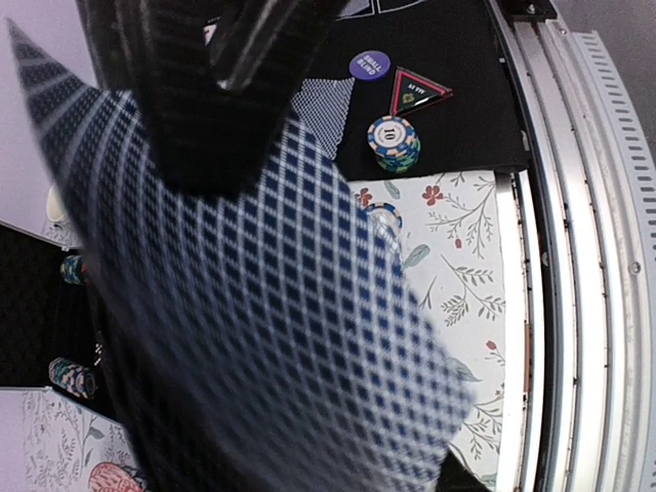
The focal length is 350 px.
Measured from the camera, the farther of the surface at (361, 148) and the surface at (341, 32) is the surface at (341, 32).
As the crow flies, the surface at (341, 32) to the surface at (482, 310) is thirty-six centimetres.
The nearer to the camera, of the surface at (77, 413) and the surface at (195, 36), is the surface at (195, 36).
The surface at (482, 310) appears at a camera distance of twenty-five centimetres.
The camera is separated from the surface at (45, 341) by thirty-five centimetres.
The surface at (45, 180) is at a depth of fifty-one centimetres.
